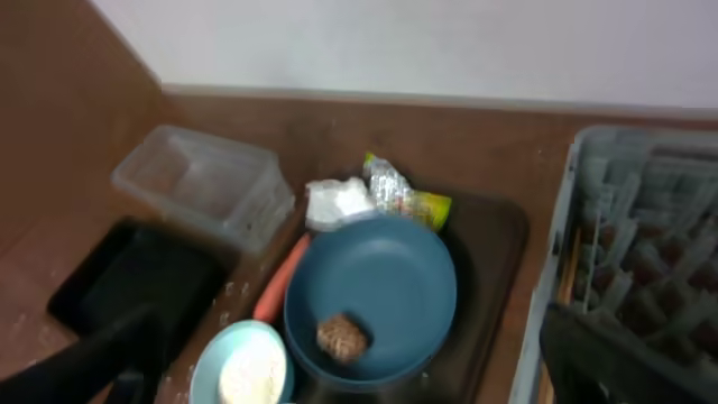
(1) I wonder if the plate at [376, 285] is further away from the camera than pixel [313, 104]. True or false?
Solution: False.
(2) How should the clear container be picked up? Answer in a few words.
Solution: Grip it gently by the rim.
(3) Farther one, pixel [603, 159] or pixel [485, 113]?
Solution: Pixel [485, 113].
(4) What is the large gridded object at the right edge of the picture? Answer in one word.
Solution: Rack
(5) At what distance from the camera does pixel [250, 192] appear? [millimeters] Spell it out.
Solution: Four hundred ninety-three millimetres.
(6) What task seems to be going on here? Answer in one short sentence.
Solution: The robot seems to be clearing or sorting dishes and other items next to a dish rack.
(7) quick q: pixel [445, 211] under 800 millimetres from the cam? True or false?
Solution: True.
